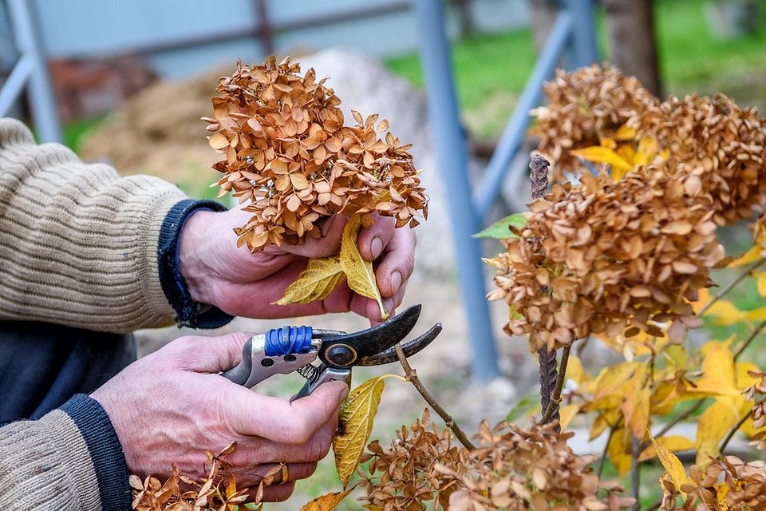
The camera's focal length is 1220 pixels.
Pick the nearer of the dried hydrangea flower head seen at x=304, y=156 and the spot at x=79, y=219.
The dried hydrangea flower head seen at x=304, y=156.
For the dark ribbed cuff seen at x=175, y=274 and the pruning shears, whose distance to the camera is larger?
It would be the dark ribbed cuff.
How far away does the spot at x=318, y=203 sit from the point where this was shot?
Maybe 592 mm.
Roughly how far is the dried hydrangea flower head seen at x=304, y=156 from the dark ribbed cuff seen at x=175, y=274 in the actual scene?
It's about 225 mm.
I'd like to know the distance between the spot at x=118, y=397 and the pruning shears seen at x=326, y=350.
About 122 mm apart.
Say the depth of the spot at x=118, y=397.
669 mm.
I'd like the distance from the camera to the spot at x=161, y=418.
Close to 660 mm.
